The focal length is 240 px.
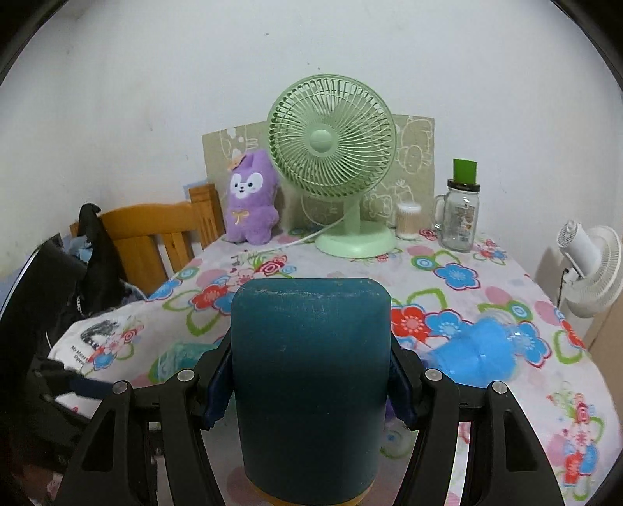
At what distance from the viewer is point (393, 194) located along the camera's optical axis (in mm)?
537

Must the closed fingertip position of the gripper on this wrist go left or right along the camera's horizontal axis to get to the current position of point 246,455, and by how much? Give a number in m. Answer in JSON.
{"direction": "left", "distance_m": 0.029}

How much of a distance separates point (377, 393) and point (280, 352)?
0.133 feet

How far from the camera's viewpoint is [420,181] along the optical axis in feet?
1.667

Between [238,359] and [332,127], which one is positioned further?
[332,127]

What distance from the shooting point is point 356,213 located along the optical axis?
46.8 cm

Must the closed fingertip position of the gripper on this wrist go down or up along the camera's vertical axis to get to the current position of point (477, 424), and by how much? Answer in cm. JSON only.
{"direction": "down", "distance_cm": 1.9}

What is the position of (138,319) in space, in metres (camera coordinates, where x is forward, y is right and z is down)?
(0.309, -0.277, 0.086)

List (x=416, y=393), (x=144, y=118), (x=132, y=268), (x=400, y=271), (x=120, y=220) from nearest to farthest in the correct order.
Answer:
1. (x=416, y=393)
2. (x=400, y=271)
3. (x=144, y=118)
4. (x=120, y=220)
5. (x=132, y=268)

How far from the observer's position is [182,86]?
468 millimetres

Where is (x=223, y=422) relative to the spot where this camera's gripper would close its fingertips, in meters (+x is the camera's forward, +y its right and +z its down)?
(0.042, -0.078, 0.104)

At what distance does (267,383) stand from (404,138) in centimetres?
56.9

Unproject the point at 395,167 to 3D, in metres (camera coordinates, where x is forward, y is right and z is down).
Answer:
(0.508, 0.202, -0.232)

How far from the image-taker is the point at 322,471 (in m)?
0.071

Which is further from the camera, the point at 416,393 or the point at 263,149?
the point at 263,149

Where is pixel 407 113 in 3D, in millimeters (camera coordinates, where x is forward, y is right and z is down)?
(440, 228, -355)

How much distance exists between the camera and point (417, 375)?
0.243 ft

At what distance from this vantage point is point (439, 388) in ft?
0.211

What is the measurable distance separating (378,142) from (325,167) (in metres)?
0.091

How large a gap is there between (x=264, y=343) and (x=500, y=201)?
688 millimetres

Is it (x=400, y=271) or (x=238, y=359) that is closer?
(x=238, y=359)

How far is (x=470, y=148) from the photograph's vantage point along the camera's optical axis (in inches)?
17.30

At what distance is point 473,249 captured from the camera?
430 mm

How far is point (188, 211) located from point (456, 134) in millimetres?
737

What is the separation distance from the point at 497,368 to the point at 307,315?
6.78 inches

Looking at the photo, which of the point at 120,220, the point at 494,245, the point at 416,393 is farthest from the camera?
the point at 120,220

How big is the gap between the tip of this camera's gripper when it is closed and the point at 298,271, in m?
0.285
